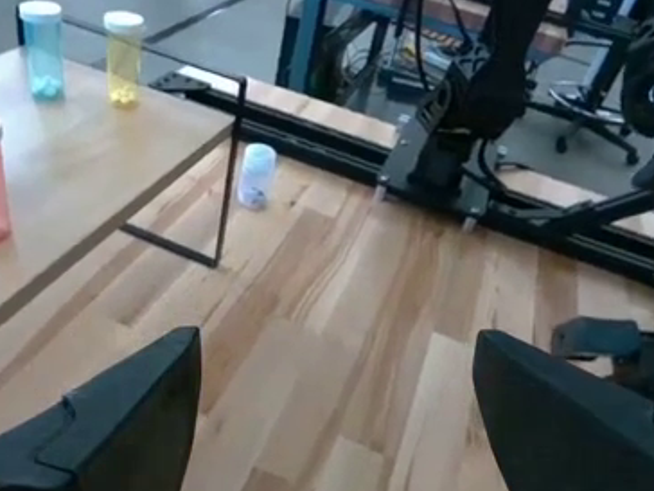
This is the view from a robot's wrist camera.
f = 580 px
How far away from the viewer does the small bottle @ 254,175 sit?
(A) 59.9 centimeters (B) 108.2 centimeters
A
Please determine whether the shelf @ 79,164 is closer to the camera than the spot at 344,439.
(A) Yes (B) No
A
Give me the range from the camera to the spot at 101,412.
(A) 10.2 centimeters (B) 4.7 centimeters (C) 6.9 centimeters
C
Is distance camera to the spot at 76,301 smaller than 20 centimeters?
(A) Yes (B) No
B
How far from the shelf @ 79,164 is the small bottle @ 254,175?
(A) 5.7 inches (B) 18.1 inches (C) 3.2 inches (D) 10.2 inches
D
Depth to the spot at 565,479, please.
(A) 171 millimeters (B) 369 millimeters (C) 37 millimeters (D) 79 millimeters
D
